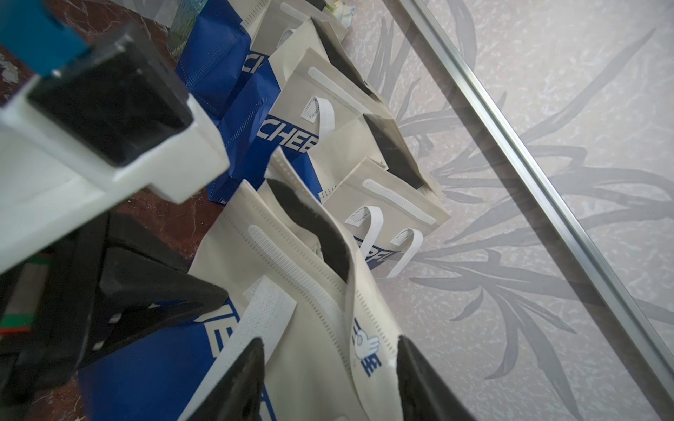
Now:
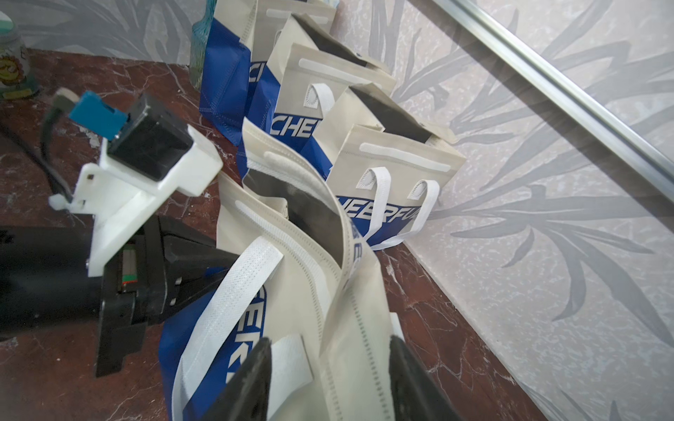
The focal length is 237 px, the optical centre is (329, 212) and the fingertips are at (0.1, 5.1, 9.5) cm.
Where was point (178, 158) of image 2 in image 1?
[162, 139]
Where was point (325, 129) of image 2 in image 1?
[323, 150]
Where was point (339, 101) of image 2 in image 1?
[347, 126]
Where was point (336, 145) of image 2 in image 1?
[332, 171]
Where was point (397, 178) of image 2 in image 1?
[387, 221]
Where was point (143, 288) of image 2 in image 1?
[36, 346]
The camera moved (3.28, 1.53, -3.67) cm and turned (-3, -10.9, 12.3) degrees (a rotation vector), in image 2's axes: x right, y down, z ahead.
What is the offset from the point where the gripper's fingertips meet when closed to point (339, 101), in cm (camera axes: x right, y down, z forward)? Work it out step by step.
Same point in image 1: (347, 126)
Lens distortion: small
Without the rotation = (347, 126) rotated by (3, 10.9, -12.3) degrees = (373, 102)
Disparity in x = 373 - 339 = 34 px
Pixels from centre = 373 - 329 = 44 px
Depth = (focal length · move right - pixels from centre · move ahead) / disparity = (237 · 3.28 - 44 · (-3.67)) / 34 = (777.36 - (-161.48)) / 34 = 938.84 / 34 = 27.6 cm
Right of the camera ≈ 1.2 cm
Down from the camera ≈ -12.0 cm
Offset = (right, down, depth) - fingertips = (1.2, -12.0, 27.6) - (0.1, 5.1, 9.5) = (1.1, -17.1, 18.1) cm
Between the fingers? no
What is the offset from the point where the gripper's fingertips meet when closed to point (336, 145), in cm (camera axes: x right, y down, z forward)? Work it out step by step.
Same point in image 1: (332, 171)
Lens distortion: small
Without the rotation = (332, 171) rotated by (3, 10.9, -12.3) degrees = (367, 153)
Disparity in x = 367 - 336 = 31 px
Pixels from centre = 367 - 329 = 38 px
Depth = (focal length · move right - pixels from centre · move ahead) / disparity = (237 · 3.28 - 38 · (-3.67)) / 31 = (777.36 - (-139.46)) / 31 = 916.82 / 31 = 29.6 cm
Right of the camera ≈ 0.9 cm
Down from the camera ≈ -7.7 cm
Offset = (right, down, depth) - fingertips = (0.9, -7.7, 29.6) - (0.1, 5.1, 9.5) = (0.8, -12.8, 20.1) cm
Between the fingers? no
